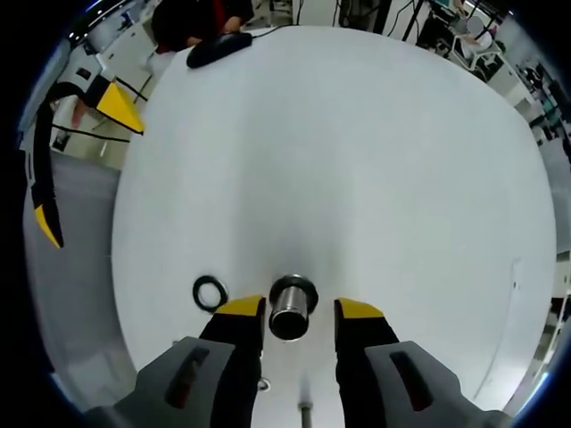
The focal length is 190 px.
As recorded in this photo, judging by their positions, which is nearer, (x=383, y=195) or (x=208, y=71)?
(x=383, y=195)

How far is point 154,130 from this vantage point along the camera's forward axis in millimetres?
177

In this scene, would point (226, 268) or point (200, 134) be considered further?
point (200, 134)

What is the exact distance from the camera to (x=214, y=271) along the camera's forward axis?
0.487 feet

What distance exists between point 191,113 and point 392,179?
230mm

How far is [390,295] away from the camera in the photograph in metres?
0.139

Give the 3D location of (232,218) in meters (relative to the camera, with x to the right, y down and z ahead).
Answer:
(-0.050, 0.000, 0.155)

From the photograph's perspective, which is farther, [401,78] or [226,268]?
[401,78]

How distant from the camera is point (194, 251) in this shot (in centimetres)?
15.2

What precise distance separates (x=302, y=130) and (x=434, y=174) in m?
0.145

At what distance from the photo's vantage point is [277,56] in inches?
7.40

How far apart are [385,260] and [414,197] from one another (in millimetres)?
67

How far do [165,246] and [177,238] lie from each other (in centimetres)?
1.8

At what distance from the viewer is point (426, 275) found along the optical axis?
0.140 meters

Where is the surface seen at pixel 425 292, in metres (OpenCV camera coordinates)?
(0.126, 0.070, 0.137)

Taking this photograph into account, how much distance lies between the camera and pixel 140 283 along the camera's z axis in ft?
0.485

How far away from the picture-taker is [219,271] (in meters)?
0.148
